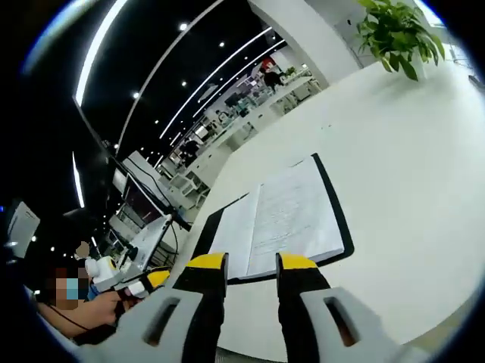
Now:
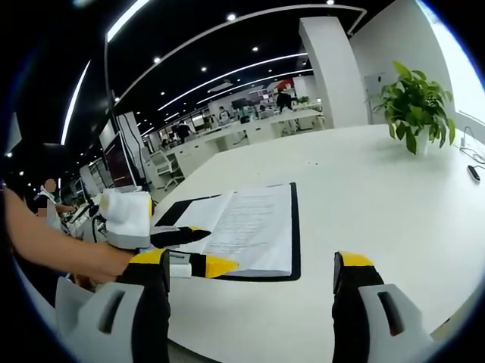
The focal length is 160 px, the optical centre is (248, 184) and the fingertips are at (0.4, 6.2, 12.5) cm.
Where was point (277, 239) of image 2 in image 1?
[319, 218]
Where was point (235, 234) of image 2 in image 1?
[275, 227]
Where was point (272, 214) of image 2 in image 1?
[305, 194]
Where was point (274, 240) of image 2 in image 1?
[316, 219]
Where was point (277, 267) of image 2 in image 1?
[329, 248]
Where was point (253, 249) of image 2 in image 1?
[299, 237]
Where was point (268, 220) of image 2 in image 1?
[303, 201]
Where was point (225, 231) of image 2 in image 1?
[265, 228]
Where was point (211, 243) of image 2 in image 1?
[255, 245]
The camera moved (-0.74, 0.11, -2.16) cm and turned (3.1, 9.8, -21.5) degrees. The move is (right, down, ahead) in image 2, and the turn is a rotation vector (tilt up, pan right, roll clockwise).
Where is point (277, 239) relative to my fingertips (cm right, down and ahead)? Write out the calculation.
Match in image 1: (319, 218)
Lens distortion: small
Without the rotation = (319, 218) rotated by (-3.1, -9.8, 21.5) degrees = (272, 243)
Shift in x = 272 - 277 = -5 px, too small to triangulate
Depth by eye ≈ 28.9 cm
Right of the camera ≈ 5.5 cm
Down from the camera ≈ 10.4 cm
From the fingertips = (right, down, depth) - fingertips = (5.5, 10.4, 28.9) - (0.4, 6.2, 12.5) = (5.1, 4.2, 16.4) cm
If I closed now, would that point be between the fingertips? no
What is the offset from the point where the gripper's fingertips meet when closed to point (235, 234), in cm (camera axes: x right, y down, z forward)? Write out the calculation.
Match in image 1: (275, 227)
Lens distortion: small
Without the rotation = (275, 227) rotated by (-3.1, -9.8, 21.5) degrees = (229, 238)
Shift in x = 229 - 235 = -6 px, too small to triangulate
Depth by eye ≈ 34.4 cm
Right of the camera ≈ -3.0 cm
Down from the camera ≈ 10.9 cm
From the fingertips = (right, down, depth) - fingertips = (-3.0, 10.9, 34.4) - (0.4, 6.2, 12.5) = (-3.4, 4.7, 21.9) cm
If I closed now, would that point be between the fingertips? no
